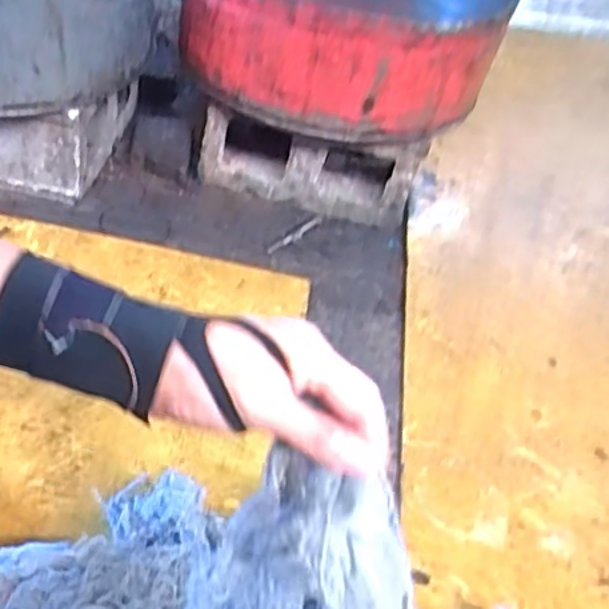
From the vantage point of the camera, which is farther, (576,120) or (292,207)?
(576,120)

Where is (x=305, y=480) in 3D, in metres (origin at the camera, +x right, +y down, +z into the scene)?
(-0.001, 0.083, 0.357)

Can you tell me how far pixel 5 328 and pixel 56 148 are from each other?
987mm

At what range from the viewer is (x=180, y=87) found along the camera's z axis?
1.544m

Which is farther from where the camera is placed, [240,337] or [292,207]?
[292,207]

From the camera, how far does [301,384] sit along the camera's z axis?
34.6 centimetres

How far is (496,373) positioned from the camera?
116.2cm

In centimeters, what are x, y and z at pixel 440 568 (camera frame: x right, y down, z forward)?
(14.9, 30.5, 90.2)

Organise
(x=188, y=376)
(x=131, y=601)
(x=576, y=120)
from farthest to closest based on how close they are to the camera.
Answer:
(x=576, y=120)
(x=131, y=601)
(x=188, y=376)

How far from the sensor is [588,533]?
39.45 inches

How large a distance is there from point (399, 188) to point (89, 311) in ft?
3.525

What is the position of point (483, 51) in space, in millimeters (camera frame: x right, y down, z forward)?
(260, -386, 1230)

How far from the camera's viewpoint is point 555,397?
1.161 metres

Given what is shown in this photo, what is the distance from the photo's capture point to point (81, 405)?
968mm

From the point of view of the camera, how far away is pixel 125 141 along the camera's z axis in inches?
55.52

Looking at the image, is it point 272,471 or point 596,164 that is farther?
point 596,164

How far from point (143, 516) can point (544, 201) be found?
108.1cm

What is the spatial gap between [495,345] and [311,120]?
445 millimetres

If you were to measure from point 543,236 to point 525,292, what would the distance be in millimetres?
190

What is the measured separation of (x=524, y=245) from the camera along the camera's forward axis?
1.410 meters

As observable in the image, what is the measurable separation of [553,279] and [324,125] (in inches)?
18.47

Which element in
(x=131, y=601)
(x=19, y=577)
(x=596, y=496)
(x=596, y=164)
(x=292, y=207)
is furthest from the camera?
(x=596, y=164)

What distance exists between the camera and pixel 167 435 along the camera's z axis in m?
0.954
